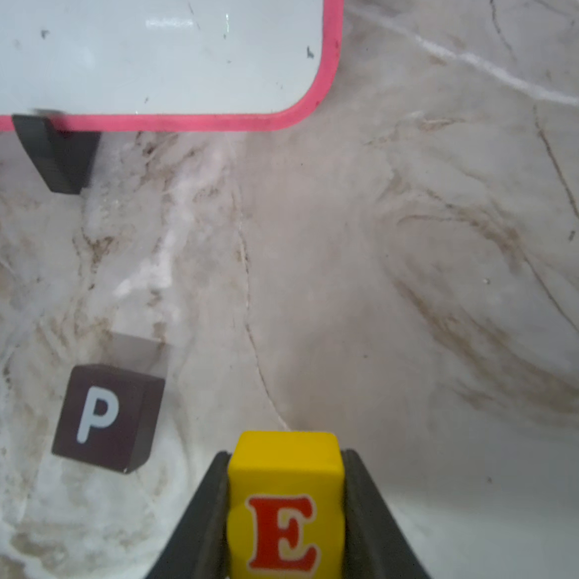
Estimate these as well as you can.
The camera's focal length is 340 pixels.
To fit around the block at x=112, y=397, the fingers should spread 3.3 cm.
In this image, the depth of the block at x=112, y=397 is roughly 11.9 cm.
